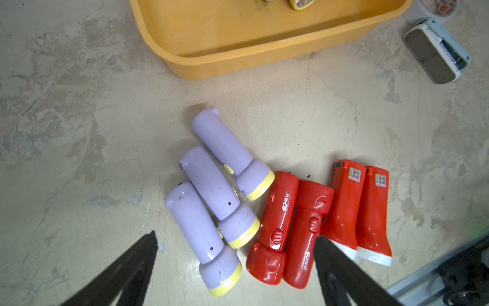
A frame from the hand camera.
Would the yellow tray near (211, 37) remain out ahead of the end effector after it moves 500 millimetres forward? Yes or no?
No
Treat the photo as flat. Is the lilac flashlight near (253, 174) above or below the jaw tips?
Above
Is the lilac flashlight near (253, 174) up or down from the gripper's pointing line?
Down
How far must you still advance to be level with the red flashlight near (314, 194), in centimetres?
10.1 centimetres
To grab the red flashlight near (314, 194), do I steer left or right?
Right
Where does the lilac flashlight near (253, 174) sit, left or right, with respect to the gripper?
Right
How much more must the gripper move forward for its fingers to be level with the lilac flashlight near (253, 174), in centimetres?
10.6 centimetres
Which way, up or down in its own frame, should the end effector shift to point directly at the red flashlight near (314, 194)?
Down
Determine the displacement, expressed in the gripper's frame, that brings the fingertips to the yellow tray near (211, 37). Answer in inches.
Left 1.5 inches; up 4.4 inches; forward 9.1 inches
